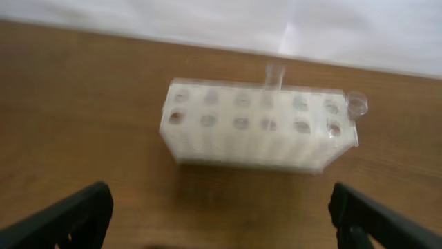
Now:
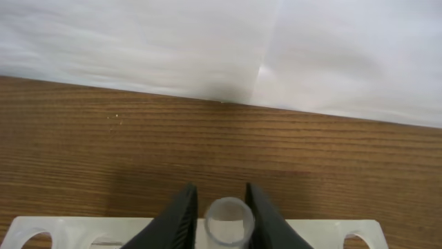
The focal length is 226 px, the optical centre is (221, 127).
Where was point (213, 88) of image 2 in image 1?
[253, 43]
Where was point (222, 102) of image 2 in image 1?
[258, 54]
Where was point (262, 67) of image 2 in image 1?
[288, 26]
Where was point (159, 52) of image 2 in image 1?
[219, 16]
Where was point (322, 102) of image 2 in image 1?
[331, 53]
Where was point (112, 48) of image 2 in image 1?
[188, 13]
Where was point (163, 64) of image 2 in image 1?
[220, 25]
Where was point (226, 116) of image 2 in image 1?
[261, 63]
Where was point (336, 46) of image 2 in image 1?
[339, 10]
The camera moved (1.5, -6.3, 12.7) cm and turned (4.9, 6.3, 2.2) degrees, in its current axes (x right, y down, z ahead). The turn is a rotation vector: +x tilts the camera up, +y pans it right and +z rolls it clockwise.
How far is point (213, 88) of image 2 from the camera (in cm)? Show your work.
Match in image 1: (253, 43)
Lens distortion: small
Corrected for the turn = (253, 43) rotated by (-4.9, -6.3, -2.2) degrees = (225, 64)
Parallax in y = 64 - 88 = -24 px
Pixels from centre = 64 - 127 = -63 px
Depth = (focal length · move down - pixels from centre · move ahead) / parallax = (226 · (-6.3) - (-63) · 12.7) / (-24) = (-1423.8 - (-800.1)) / (-24) = -623.7 / (-24) = 26.0 cm
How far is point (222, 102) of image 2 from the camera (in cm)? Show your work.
Match in image 1: (258, 54)
Lens distortion: small
Corrected for the turn = (258, 54) rotated by (-4.9, -6.3, -2.2) degrees = (230, 75)
Parallax in y = 75 - 102 = -27 px
Pixels from centre = 75 - 127 = -52 px
Depth = (focal length · move down - pixels from centre · move ahead) / parallax = (226 · (-6.3) - (-52) · 12.7) / (-27) = (-1423.8 - (-660.4)) / (-27) = -763.4 / (-27) = 28.3 cm
